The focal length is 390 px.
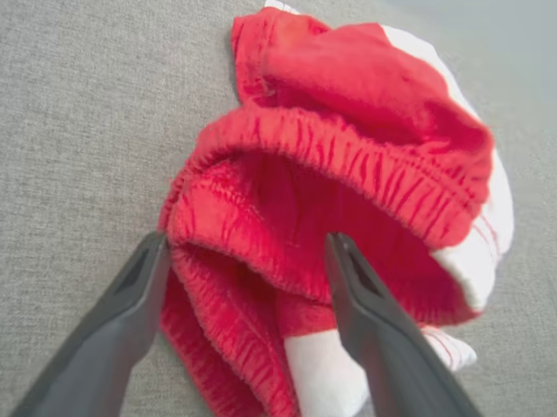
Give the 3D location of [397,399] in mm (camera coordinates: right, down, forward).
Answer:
(20, 33, 67)

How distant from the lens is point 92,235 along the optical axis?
141 mm

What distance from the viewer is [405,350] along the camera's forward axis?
0.073 meters

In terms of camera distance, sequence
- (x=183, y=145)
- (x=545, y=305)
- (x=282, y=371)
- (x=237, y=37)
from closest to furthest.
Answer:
1. (x=282, y=371)
2. (x=183, y=145)
3. (x=237, y=37)
4. (x=545, y=305)

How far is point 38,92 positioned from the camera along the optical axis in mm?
155

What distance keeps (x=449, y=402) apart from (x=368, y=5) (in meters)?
0.380

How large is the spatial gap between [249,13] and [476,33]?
2.561 ft

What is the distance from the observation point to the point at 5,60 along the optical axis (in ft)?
0.506

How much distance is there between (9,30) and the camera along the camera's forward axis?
0.532 feet

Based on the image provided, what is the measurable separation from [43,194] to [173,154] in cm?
5.8

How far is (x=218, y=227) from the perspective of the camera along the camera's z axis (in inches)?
4.19

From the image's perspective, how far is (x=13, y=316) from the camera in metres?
0.118

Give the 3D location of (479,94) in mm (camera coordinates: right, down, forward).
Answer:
(182, -104, 376)

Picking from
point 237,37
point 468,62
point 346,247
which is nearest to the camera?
point 346,247

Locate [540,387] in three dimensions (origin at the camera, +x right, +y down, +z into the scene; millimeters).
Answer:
(153, 106, 236)

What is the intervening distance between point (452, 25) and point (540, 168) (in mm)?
595

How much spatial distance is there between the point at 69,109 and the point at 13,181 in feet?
0.136

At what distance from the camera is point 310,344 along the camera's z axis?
120 mm

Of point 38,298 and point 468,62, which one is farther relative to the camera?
point 468,62

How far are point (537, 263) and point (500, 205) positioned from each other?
208 millimetres

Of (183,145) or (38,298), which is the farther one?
(183,145)

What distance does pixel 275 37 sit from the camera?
20.6 cm

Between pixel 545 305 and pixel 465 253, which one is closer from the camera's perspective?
pixel 465 253
